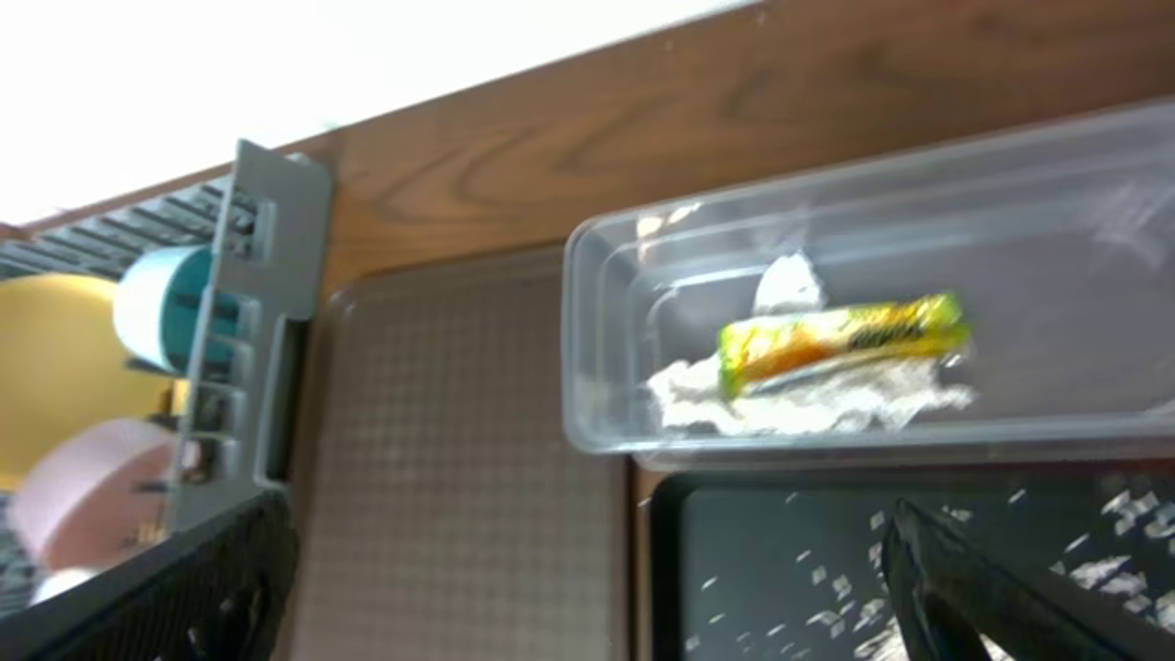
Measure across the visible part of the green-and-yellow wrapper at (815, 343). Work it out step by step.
Physical size ≈ 13.2 cm
Edges: (721, 362), (960, 314)
Size in the image = √((960 - 721)² + (362 - 314)²) = 244 px
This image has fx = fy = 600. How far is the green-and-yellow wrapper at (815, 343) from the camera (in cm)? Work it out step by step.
Distance = focal length · physical size / size in the image = 600 · 13.2 / 244 = 32.5 cm
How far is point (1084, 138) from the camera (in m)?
0.282
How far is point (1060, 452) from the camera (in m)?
0.303
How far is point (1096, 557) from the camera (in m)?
0.287
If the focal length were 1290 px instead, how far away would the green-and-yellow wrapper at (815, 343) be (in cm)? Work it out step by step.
Distance = focal length · physical size / size in the image = 1290 · 13.2 / 244 = 69.8 cm
